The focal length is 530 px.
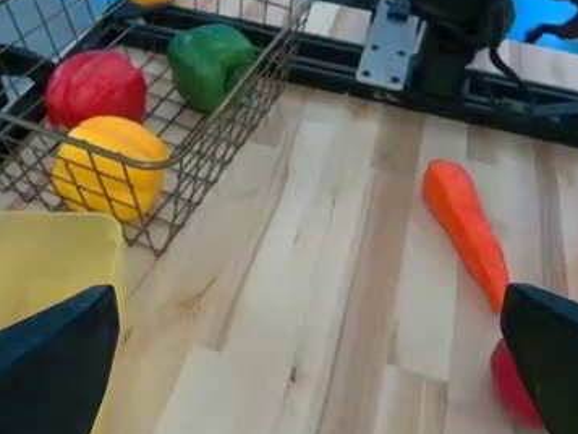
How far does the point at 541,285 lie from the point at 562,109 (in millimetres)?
204

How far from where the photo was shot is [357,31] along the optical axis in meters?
0.65

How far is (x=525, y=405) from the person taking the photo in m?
0.32

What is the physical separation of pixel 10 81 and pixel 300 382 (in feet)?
1.32

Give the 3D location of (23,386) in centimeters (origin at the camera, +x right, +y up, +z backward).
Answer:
(-3.7, -2.4, -7.1)

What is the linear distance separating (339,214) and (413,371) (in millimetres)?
147

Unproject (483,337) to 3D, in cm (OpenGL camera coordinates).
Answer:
(14.1, -8.8, -38.7)

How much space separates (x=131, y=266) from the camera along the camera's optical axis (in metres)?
0.40

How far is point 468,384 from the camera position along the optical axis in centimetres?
36.2

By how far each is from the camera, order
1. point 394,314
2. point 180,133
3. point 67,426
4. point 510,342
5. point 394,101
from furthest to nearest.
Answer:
point 394,101 → point 180,133 → point 394,314 → point 510,342 → point 67,426

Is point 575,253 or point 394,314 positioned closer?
point 394,314

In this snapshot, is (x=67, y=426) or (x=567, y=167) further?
(x=567, y=167)

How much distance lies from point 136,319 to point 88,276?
5.2 cm

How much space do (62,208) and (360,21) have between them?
0.44 m

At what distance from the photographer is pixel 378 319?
0.39 m

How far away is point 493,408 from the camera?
352mm

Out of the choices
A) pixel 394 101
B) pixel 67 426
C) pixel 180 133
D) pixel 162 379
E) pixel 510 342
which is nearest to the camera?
pixel 67 426

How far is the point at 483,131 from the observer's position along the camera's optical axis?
1.795 ft

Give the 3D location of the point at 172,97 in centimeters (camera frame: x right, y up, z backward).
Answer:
(-12.1, 12.3, -53.6)

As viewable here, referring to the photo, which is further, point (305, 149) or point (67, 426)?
point (305, 149)

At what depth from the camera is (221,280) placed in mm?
398

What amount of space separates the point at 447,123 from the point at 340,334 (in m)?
0.28

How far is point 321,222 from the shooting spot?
0.45 metres
